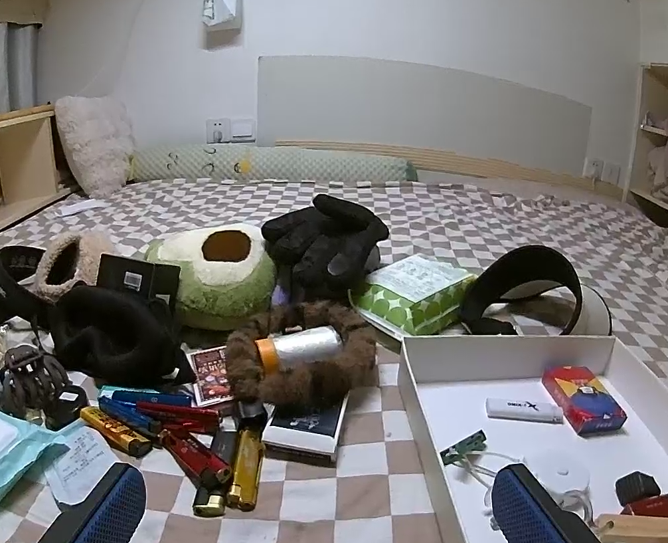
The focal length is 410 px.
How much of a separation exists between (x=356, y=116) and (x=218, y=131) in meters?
0.451

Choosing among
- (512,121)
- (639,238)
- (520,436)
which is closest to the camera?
(520,436)

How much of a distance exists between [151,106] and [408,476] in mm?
1386

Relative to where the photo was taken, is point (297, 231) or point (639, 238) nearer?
point (297, 231)

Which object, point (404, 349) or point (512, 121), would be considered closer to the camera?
point (404, 349)

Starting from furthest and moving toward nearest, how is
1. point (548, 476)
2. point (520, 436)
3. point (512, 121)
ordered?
point (512, 121), point (520, 436), point (548, 476)

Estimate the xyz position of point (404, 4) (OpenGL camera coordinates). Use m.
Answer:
(0.226, 0.873, -1.106)

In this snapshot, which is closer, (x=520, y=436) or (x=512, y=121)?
(x=520, y=436)

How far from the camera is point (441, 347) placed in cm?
37.3

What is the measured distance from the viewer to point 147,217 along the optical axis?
89.1cm

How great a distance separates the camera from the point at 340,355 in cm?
35.1

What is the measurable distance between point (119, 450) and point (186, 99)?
124.3 cm

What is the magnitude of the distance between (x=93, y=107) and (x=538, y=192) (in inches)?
54.62

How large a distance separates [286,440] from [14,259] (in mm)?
537

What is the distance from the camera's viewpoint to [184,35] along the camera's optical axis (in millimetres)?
1144

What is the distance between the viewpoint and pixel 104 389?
34.4 cm

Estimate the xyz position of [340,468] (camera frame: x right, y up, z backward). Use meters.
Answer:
(0.006, -0.145, -0.280)

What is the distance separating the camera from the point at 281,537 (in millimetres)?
219

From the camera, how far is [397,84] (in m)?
1.216

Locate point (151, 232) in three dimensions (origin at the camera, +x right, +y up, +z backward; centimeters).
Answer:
(-36.9, 9.0, -78.3)

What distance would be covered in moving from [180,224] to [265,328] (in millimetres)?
540

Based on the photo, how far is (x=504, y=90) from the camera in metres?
1.203

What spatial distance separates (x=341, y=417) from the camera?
314mm
